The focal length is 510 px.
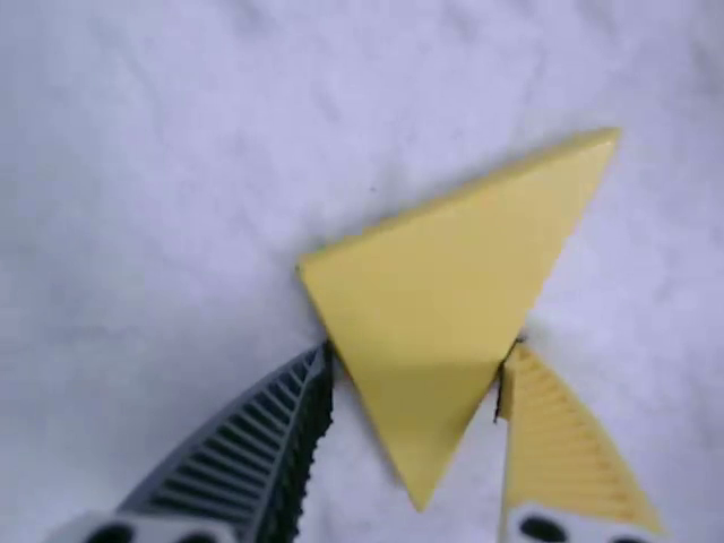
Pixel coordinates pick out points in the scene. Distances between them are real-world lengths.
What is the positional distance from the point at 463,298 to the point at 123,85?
81 mm

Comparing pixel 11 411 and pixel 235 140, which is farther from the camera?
pixel 11 411

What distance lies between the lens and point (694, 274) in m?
0.111

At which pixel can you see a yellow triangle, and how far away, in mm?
(441,294), 106 mm

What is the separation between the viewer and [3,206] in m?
0.111

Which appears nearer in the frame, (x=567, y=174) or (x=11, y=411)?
(x=567, y=174)

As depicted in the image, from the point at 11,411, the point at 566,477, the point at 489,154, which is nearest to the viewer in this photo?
the point at 566,477

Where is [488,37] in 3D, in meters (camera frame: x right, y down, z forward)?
(0.024, -0.045, 0.098)

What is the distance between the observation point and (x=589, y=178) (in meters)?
0.098

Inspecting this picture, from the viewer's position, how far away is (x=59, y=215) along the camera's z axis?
0.111 m

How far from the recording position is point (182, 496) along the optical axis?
82 mm

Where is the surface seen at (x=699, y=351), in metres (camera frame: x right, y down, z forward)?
(0.077, 0.018, 0.117)

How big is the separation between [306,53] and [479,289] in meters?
0.058

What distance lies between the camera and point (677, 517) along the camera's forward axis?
0.131 metres

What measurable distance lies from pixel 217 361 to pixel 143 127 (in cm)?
5.4

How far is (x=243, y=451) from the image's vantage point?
0.295 ft

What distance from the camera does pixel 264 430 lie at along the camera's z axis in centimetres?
9.4

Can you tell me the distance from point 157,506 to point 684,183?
0.379 feet
